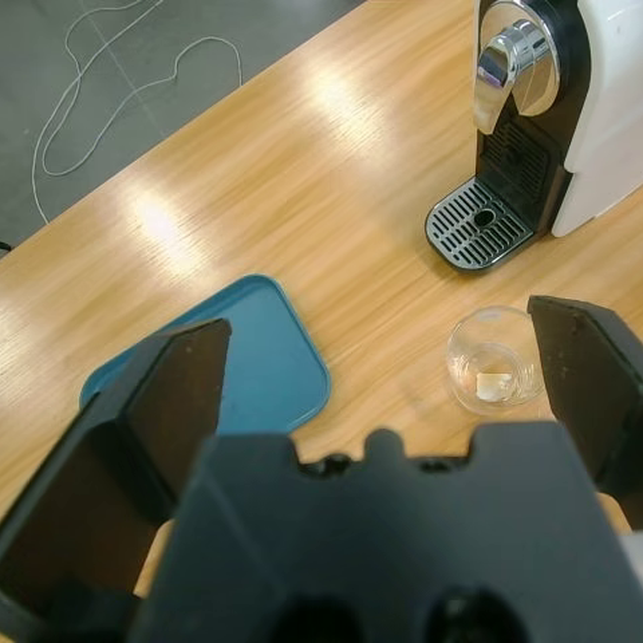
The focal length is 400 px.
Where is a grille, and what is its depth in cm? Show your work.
Pixel: (472, 228)
Opposite edges: (446, 258), (501, 202)
Apparent size = √((501 - 446)² + (258 - 202)²) = 78 px
Actual size ≈ 7.6 cm
Distance from the camera = focal length · actual size / apparent size = 400 · 7.6 / 78 = 39.0 cm
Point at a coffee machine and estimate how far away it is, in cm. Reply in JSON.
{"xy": [596, 90], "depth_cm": 21.1}
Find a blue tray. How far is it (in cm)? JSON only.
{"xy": [275, 378], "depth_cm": 38.7}
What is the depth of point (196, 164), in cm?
48.7
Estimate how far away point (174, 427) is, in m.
0.09
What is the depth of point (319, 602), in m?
0.04
